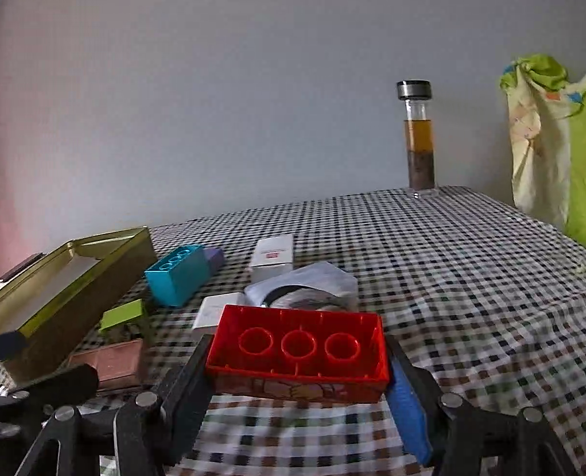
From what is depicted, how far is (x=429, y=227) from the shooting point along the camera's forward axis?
1.089 feet

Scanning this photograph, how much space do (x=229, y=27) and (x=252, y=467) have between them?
57.8 cm

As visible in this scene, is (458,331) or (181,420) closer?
(181,420)

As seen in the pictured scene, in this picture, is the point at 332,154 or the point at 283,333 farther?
the point at 332,154

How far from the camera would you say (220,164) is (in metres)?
0.516

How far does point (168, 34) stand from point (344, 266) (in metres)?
0.517

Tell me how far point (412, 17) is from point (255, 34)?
0.282 m

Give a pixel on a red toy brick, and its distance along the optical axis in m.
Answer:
(299, 354), 0.099 m

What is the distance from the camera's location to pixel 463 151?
0.486 metres

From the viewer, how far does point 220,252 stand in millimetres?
314

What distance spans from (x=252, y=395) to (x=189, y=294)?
0.581ft

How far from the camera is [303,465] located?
100 mm

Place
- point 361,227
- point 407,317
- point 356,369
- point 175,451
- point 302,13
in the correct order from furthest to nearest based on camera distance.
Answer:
point 302,13 > point 361,227 > point 407,317 > point 356,369 > point 175,451

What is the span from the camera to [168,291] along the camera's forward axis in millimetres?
236

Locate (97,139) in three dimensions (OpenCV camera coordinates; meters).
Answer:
(-0.402, -0.210, 0.495)

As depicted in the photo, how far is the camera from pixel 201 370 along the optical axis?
8.7cm

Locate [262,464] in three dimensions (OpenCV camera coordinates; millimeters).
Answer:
(-14, 98, 103)

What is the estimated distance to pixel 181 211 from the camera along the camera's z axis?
0.550 m
